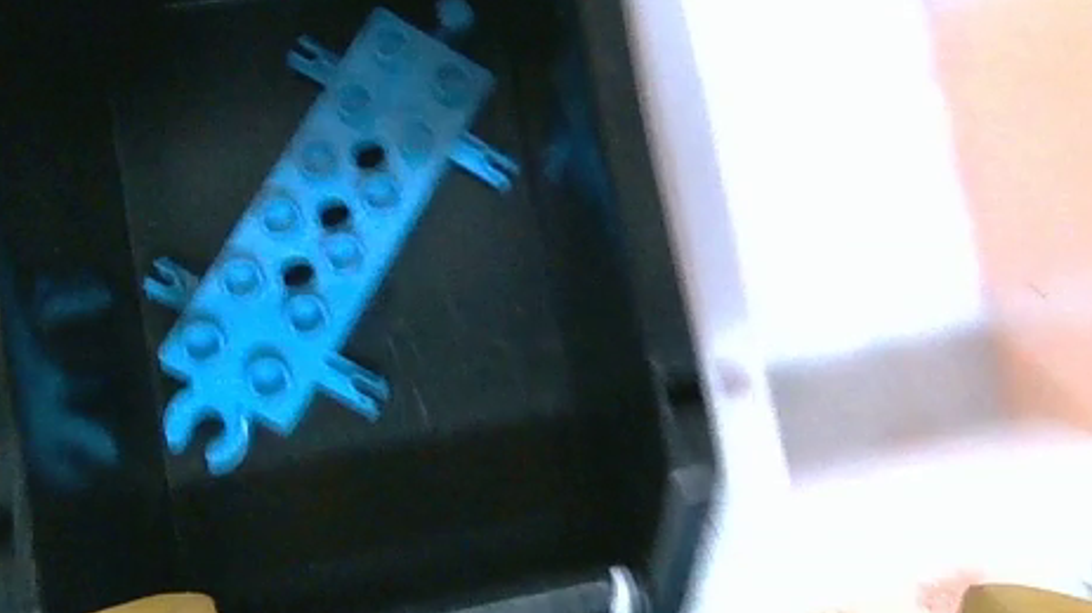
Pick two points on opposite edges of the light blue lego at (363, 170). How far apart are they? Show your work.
Real size ≈ 11.3 cm
Opposite edges: (219, 422), (461, 0)
Apparent size = √((461 − 219)² + (422 − 0)²) = 486 px
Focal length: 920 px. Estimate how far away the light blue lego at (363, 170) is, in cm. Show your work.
Depth = focal length × real size / apparent size = 920 × 11.3 / 486 = 21.4 cm
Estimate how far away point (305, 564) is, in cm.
21.6
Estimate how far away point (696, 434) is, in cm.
16.1
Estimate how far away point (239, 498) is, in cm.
21.5
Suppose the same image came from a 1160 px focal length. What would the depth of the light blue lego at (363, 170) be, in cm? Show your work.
Depth = focal length × real size / apparent size = 1160 × 11.3 / 486 = 27.0 cm
